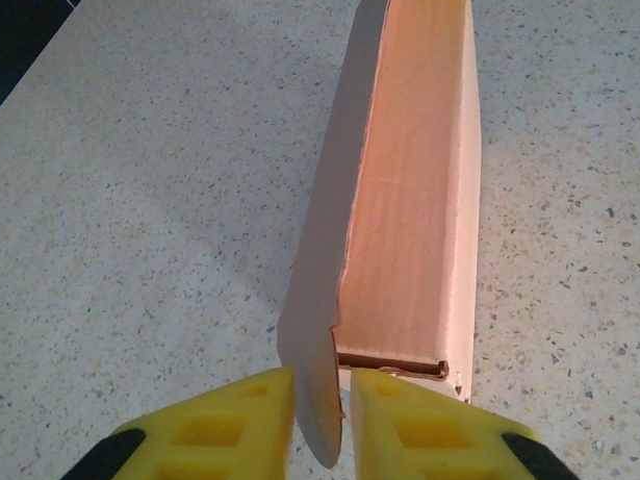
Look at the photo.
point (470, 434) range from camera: 0.063 m
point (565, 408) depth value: 0.169 m
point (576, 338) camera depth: 0.179 m
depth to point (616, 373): 0.169 m
